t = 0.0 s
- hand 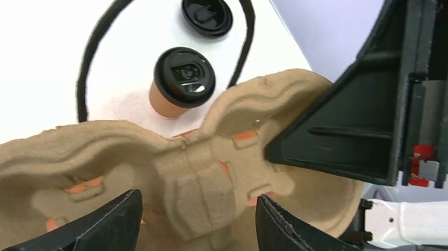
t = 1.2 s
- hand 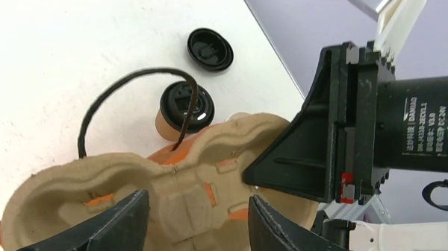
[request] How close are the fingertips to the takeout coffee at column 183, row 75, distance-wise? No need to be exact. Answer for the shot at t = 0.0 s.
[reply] 280 millimeters in a straight line.
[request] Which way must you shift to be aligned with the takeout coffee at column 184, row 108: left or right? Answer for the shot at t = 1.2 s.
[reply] Should be left.
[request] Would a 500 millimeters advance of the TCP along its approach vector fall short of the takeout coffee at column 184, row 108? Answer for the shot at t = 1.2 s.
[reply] no
